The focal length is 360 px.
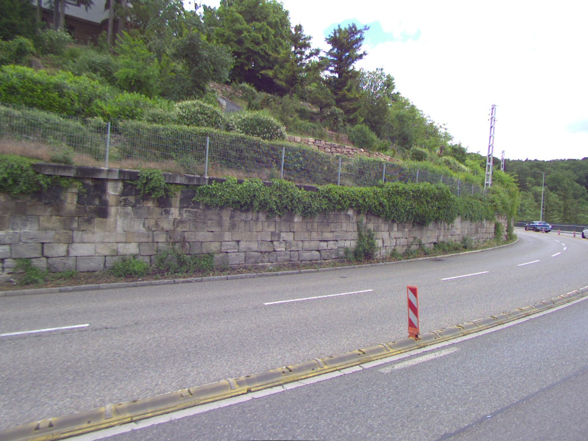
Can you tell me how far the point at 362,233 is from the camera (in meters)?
13.9

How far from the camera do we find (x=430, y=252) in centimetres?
1664

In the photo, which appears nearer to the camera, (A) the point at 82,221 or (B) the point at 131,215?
(A) the point at 82,221

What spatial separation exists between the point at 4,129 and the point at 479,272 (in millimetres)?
13538

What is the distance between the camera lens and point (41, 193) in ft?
26.1

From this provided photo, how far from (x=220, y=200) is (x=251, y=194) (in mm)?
945

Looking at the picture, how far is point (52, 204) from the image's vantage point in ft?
26.6

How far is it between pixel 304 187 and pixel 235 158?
7.92ft

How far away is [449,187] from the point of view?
19.4 metres

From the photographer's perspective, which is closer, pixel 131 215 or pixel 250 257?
pixel 131 215

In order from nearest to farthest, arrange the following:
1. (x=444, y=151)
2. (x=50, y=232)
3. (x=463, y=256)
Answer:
(x=50, y=232), (x=463, y=256), (x=444, y=151)

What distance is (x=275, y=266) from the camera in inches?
436

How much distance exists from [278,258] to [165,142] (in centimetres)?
468

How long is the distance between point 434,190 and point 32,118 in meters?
15.0

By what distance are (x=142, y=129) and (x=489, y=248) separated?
18722mm

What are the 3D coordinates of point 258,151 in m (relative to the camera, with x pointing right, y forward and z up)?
(-1.16, 11.78, 2.17)

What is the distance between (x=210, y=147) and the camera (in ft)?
35.0

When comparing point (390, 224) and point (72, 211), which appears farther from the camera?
point (390, 224)

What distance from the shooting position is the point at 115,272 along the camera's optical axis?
862 cm

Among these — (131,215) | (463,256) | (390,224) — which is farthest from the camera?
(463,256)

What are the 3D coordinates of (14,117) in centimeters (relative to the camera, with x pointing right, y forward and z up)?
(-652, 825, 230)

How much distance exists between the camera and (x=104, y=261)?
28.5 feet

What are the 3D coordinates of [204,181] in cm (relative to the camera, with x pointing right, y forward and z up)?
(-247, 986, 102)
